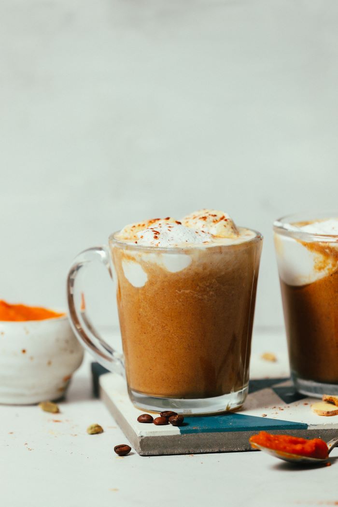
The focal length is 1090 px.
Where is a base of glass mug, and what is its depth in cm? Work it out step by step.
Location: (190, 402)
Edges: (133, 402), (244, 401)
Apparent size = sqrt((244 - 133)^2 + (402 - 401)^2) = 111 px
Actual size ≈ 6.2 cm
Depth = focal length * actual size / apparent size = 1090 * 6.2 / 111 = 60.9 cm
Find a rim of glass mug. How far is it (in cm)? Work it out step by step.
Location: (179, 248)
Edges: (109, 244), (261, 237)
Apparent size = sqrt((261 - 109)^2 + (244 - 237)^2) = 152 px
Actual size ≈ 8.2 cm
Depth = focal length * actual size / apparent size = 1090 * 8.2 / 152 = 58.8 cm
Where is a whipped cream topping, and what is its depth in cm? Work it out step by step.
Location: (186, 231)
Edges: (115, 235), (255, 232)
Apparent size = sqrt((255 - 115)^2 + (235 - 232)^2) = 140 px
Actual size ≈ 7.9 cm
Depth = focal length * actual size / apparent size = 1090 * 7.9 / 140 = 61.5 cm
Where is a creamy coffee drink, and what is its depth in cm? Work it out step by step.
Location: (187, 305)
Edges: (184, 217), (190, 398)
Apparent size = sqrt((190 - 184)^2 + (398 - 217)^2) = 181 px
Actual size ≈ 10.0 cm
Depth = focal length * actual size / apparent size = 1090 * 10.0 / 181 = 60.2 cm
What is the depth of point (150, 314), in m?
0.60
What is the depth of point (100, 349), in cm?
66.2
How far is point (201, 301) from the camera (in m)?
0.59
